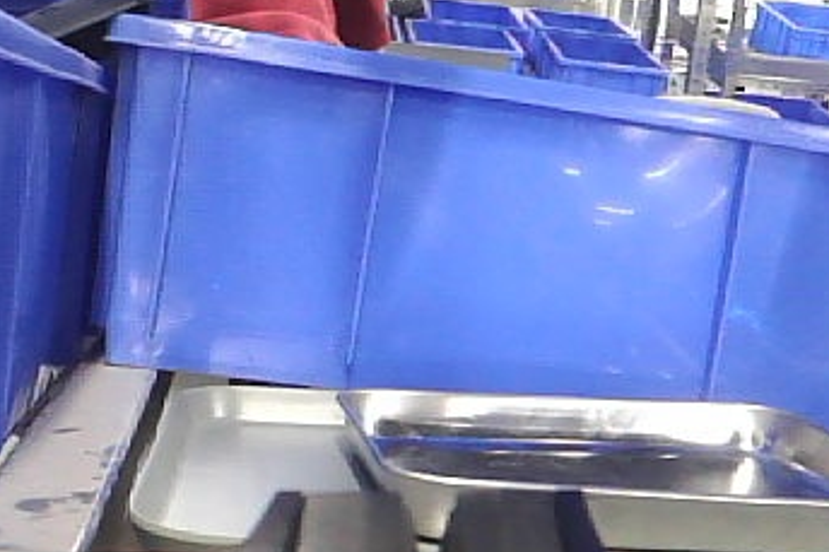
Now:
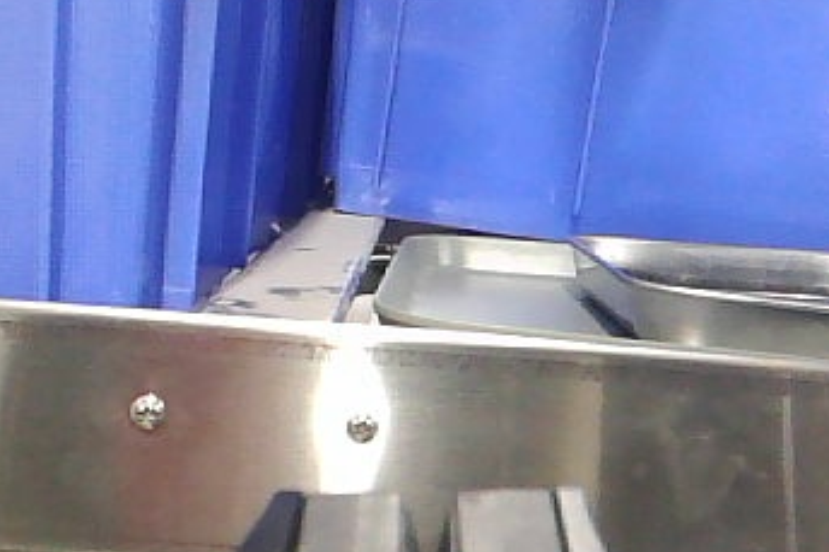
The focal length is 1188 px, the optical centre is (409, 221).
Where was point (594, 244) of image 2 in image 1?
[363, 401]
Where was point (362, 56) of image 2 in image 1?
[137, 209]
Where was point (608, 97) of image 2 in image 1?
[380, 245]
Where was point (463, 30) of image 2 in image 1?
[239, 182]
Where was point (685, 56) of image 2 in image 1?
[452, 207]
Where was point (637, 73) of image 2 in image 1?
[407, 223]
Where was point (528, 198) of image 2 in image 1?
[305, 344]
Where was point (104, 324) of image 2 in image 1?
out of view
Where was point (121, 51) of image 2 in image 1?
out of view
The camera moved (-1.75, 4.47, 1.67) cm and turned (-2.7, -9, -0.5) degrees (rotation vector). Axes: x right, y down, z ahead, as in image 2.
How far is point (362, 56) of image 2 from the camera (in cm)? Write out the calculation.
Same point in image 1: (137, 209)
Lens distortion: small
Corrected for the turn = (137, 209) rotated by (2.7, 9, 0.5) degrees = (328, 152)
Disparity in y = 152 − 56 = 96 px
Pixels from centre = 152 − 221 = -69 px
Depth = (focal length × move down − pixels from centre × move ahead) ÷ disparity = (1188 × 4.47 − (-69) × 1.67) ÷ 96 = (5310.36 − (-115.23)) ÷ 96 = 5425.59 ÷ 96 = 56.5 cm
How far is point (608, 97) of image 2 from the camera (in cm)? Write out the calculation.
Same point in image 1: (380, 245)
Lens distortion: small
Corrected for the turn = (380, 245) rotated by (2.7, 9, 0.5) degrees = (568, 189)
Disparity in y = 189 − 97 = 92 px
Pixels from centre = 189 − 221 = -32 px
Depth = (focal length × move down − pixels from centre × move ahead) ÷ disparity = (1188 × 4.47 − (-32) × 1.67) ÷ 92 = (5310.36 − (-53.44)) ÷ 92 = 5363.8 ÷ 92 = 58.3 cm
